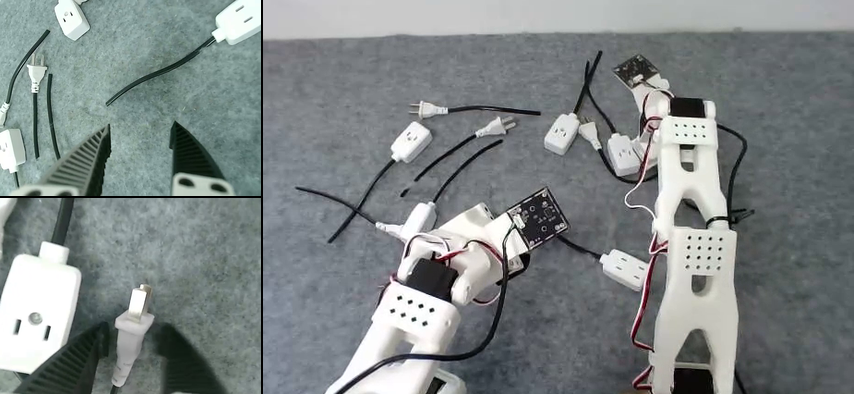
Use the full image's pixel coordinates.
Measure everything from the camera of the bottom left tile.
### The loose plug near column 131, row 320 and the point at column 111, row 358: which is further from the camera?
point at column 111, row 358

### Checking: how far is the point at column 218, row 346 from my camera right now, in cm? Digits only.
13.2

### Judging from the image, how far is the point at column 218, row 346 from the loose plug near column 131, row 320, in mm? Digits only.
63

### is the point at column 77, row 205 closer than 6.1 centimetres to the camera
No.

